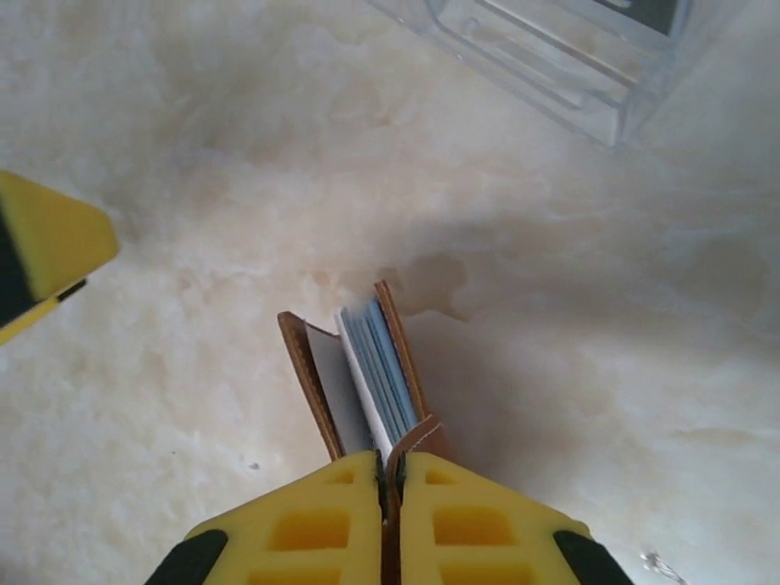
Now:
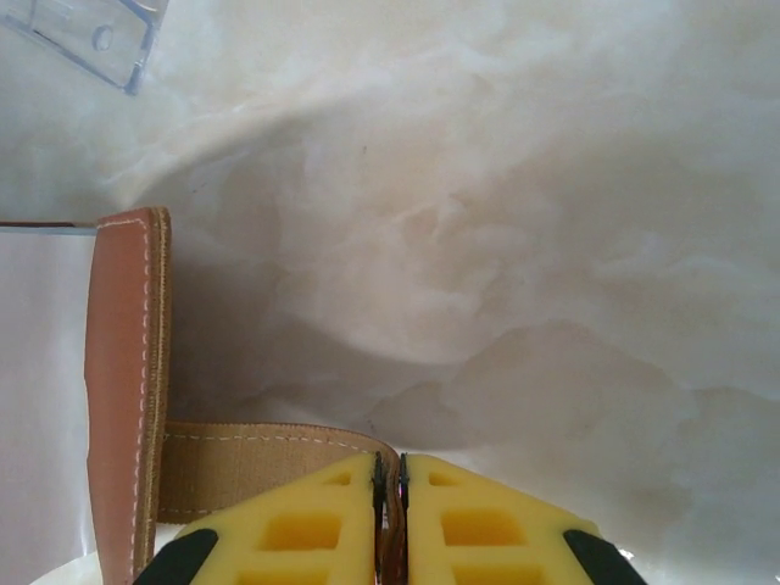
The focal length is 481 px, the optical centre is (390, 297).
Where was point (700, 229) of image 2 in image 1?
out of view
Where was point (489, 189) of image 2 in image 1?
out of view
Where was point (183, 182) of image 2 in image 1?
[654, 238]
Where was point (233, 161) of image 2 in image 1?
[718, 234]
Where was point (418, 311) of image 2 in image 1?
out of view
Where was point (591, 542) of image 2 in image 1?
on the gripper
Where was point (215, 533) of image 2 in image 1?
on the gripper
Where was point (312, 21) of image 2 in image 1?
out of view
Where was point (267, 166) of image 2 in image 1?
[758, 247]
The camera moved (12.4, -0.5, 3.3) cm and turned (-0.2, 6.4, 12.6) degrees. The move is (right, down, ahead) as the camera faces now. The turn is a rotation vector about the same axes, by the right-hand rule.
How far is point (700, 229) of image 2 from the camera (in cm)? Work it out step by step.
In image 1: out of view, so can't triangulate
Depth ≈ 9.1 cm
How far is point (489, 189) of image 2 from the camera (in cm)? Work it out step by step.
In image 1: out of view, so can't triangulate
Depth ≈ 10.5 cm
